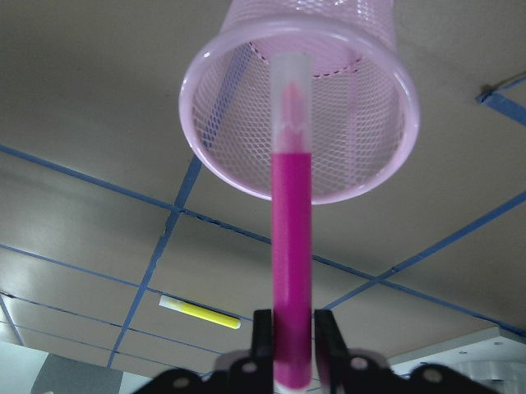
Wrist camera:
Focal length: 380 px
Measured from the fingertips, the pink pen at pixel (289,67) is 0.106 meters away.
